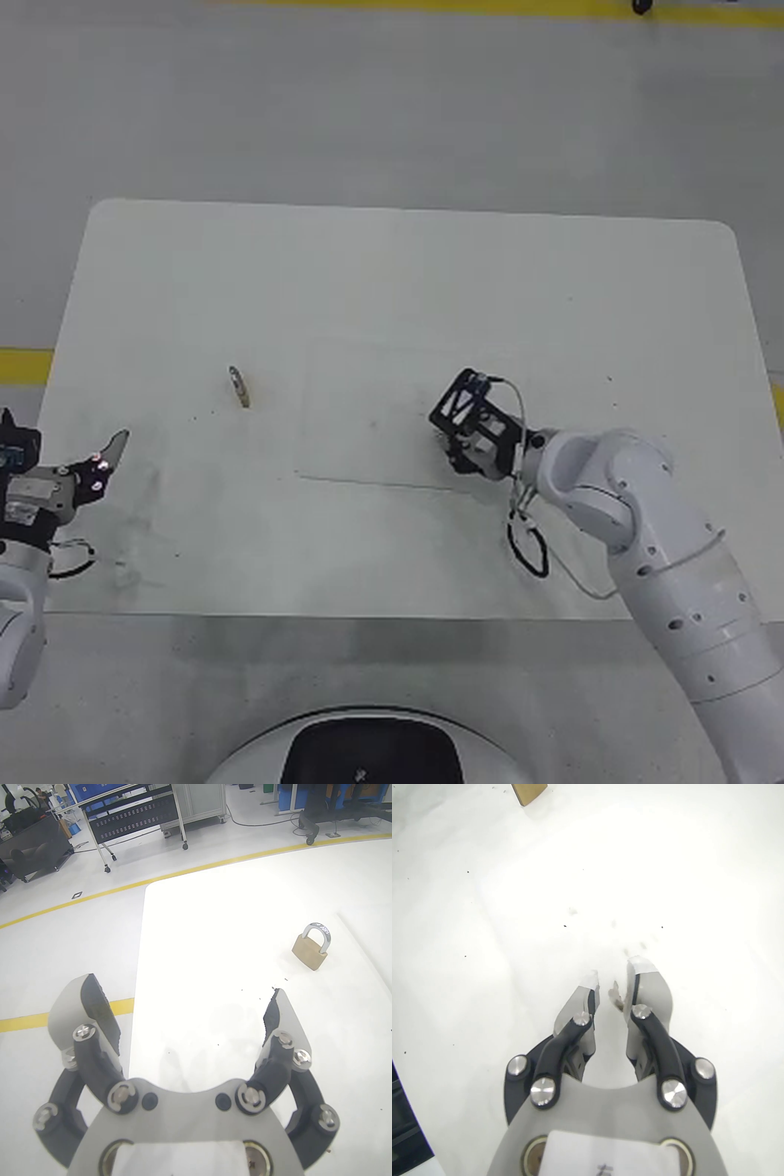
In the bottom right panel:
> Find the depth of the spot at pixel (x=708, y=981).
14.0 cm
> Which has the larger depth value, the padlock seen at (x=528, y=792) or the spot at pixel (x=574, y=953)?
the padlock seen at (x=528, y=792)
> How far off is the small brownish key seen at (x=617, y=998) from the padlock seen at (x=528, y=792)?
26.1 cm
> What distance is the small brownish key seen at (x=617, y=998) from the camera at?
14.8 cm
